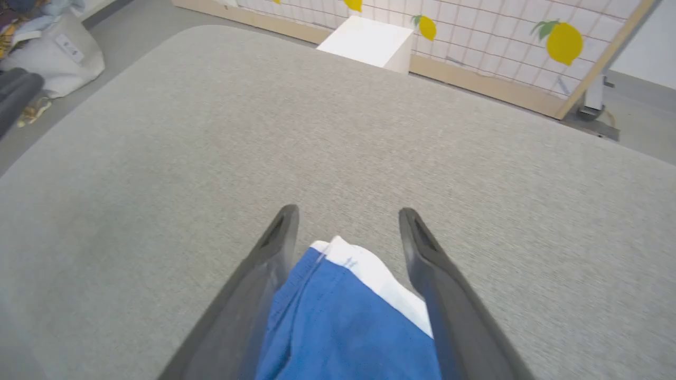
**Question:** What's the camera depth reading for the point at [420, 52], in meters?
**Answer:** 0.791m

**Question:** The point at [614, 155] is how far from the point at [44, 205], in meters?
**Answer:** 0.645m

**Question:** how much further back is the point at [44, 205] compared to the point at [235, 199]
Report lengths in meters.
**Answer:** 0.040m

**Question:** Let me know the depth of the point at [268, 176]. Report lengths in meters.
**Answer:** 0.270m

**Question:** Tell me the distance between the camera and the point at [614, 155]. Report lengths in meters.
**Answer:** 0.258m

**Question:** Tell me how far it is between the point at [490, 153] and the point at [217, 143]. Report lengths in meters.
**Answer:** 0.297m

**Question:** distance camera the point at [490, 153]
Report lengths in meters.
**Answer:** 0.264m

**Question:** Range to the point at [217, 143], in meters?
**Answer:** 0.302m

